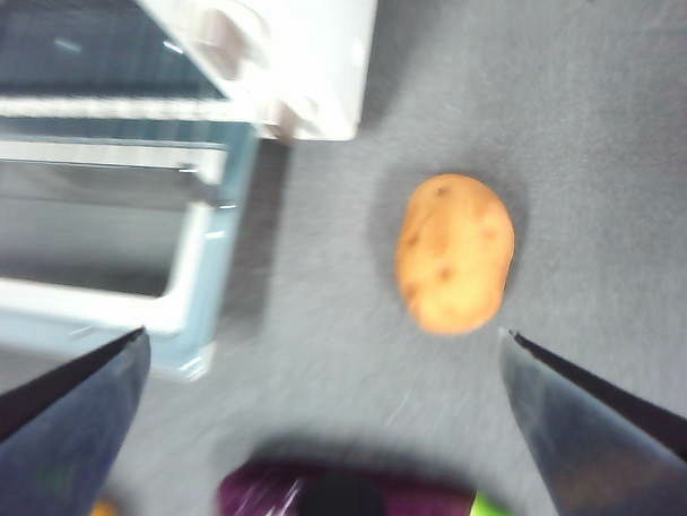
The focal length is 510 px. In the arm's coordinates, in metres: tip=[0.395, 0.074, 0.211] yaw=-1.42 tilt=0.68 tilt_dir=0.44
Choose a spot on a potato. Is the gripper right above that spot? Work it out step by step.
Potato: at (454, 252)
Where the gripper would land: (402, 369)
Gap right in the picture ~ 0.035 m
Gap up in the picture ~ 0.059 m
Picture right, in the arm's axes = (cos(yaw), sin(yaw)) = (cos(-1.42), sin(-1.42)) = (0.150, -0.989)
Picture up, in the arm's axes = (-sin(yaw), cos(yaw)) = (0.989, 0.150)
Move = gap right * picture right + gap up * picture up = 0.035 * (0.150, -0.989) + 0.059 * (0.989, 0.150) = (0.064, -0.026) m
Target = tip + move = (0.395, 0.074) + (0.064, -0.026) = (0.459, 0.048) m
Distance to move = sqrt(0.064**2 + (-0.026)**2) = 0.069 m
Lined up (within 0.02 m)? 0.069 >= 0.02, so no
